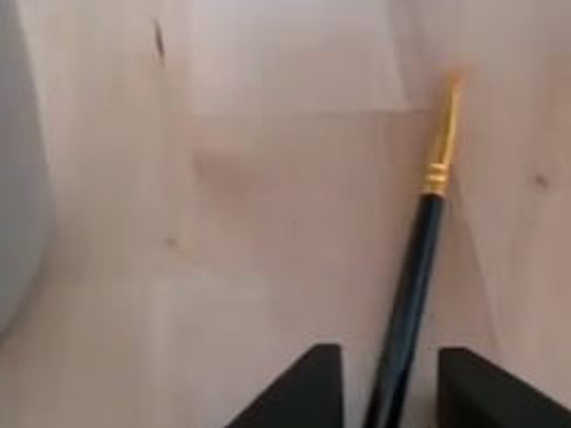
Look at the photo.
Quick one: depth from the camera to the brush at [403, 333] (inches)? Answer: about 4.5 inches
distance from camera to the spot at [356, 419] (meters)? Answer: about 0.107 meters
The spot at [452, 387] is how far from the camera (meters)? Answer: about 0.090 meters
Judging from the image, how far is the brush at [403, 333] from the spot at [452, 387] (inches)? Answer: about 0.9 inches
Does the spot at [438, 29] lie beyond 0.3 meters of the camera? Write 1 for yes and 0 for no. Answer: 0
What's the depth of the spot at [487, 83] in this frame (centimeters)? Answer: about 14.4 centimeters
